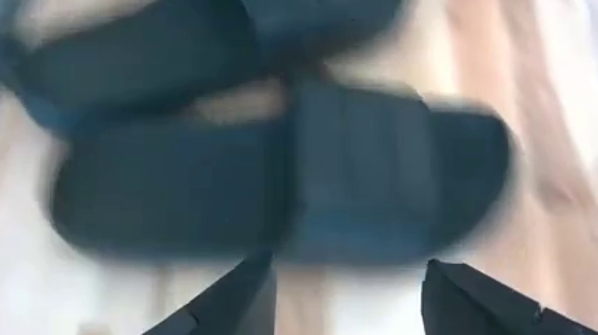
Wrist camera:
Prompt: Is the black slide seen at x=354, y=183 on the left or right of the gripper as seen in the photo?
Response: right

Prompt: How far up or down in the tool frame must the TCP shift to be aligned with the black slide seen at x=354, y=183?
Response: 2.3 centimeters down

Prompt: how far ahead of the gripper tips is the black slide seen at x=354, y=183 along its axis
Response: ~11.9 centimeters

